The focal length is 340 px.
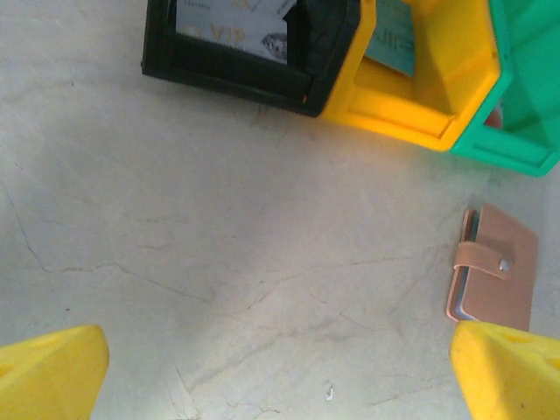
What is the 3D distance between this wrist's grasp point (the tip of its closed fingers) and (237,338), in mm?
135

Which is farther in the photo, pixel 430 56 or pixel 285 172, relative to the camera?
pixel 430 56

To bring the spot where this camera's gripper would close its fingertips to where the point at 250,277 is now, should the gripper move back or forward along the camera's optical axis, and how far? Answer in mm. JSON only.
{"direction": "forward", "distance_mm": 137}

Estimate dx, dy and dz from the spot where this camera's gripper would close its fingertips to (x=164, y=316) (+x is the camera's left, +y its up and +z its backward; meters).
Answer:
(0.067, -0.028, -0.112)

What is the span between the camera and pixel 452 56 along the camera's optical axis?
28.1cm

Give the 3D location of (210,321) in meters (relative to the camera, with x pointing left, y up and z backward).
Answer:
(0.040, -0.069, -0.214)

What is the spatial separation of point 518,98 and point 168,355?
0.398 meters

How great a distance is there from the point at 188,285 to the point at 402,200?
189mm

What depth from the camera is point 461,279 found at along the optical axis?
0.283m

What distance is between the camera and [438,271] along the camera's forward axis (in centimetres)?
29.0

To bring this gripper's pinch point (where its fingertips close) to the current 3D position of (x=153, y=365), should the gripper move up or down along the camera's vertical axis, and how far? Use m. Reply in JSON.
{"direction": "down", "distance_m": 0.054}

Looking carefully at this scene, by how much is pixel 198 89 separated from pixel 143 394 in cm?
19.9

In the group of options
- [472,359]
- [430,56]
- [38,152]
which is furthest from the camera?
[430,56]

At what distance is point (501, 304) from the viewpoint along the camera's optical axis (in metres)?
0.279

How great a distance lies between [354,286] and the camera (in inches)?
10.12

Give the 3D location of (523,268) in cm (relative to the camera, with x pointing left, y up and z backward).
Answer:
(-21.8, -5.0, -29.8)

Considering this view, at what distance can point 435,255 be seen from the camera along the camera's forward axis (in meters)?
0.292

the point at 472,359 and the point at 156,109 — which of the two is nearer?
the point at 472,359

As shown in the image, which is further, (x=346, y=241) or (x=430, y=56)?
(x=430, y=56)

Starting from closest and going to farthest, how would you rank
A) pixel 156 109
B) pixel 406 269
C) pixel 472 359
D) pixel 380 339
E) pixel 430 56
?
pixel 472 359 < pixel 156 109 < pixel 380 339 < pixel 406 269 < pixel 430 56

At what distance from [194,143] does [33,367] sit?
0.186 metres

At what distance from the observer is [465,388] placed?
0.287 feet

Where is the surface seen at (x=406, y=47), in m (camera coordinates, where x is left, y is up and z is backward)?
(-0.122, 0.152, -0.317)

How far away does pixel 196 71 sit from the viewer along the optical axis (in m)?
0.211

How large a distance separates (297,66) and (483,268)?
220 millimetres

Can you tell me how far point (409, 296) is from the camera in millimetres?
273
